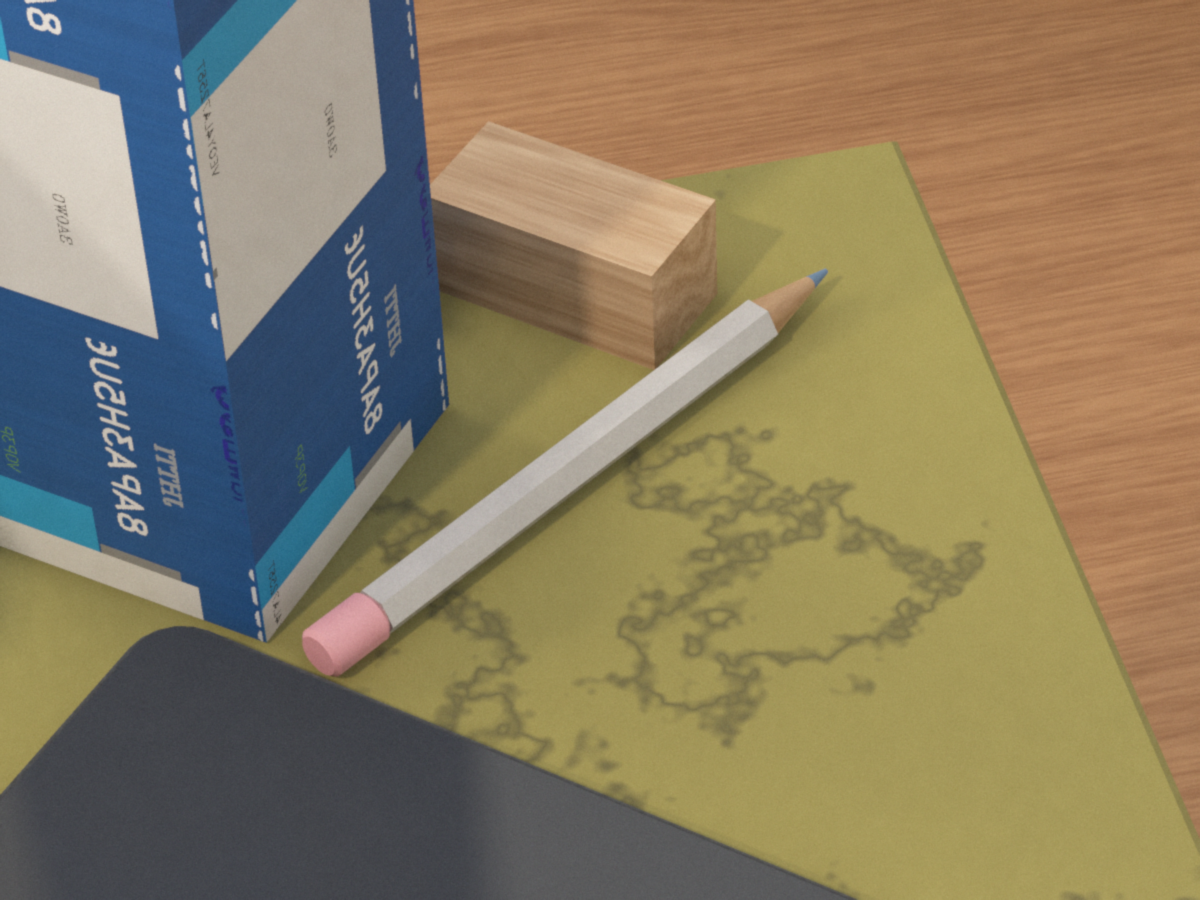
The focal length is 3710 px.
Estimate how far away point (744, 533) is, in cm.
72.5
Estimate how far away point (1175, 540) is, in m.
1.555
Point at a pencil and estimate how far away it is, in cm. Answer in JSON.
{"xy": [548, 481], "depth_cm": 72.4}
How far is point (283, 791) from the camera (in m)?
0.671
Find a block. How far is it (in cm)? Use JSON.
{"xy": [574, 244], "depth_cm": 74.9}
